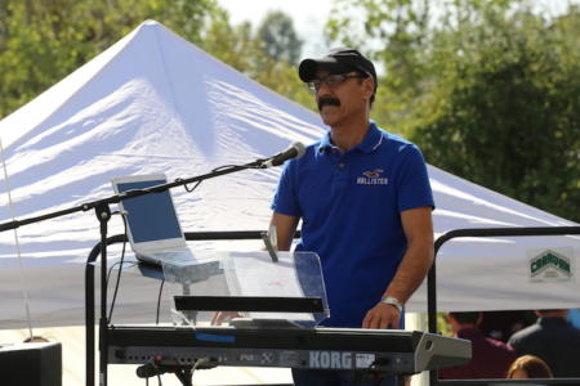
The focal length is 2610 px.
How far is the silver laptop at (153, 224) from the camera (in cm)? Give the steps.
Edge pixels: (131, 176), (157, 263)
Real size across the line of sight: about 32.9 cm
Size in the image = sqrt((157 - 131)^2 + (263 - 176)^2) = 91 px
Depth = focal length * real size / size in the image = 2610 * 32.9 / 91 = 943.6 cm
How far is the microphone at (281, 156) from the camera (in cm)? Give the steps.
Edge pixels: (265, 168), (303, 144)
Real size across the line of sight: about 14.7 cm
Size in the image = sqrt((303 - 265)^2 + (168 - 144)^2) = 45 px
Depth = focal length * real size / size in the image = 2610 * 14.7 / 45 = 852.6 cm
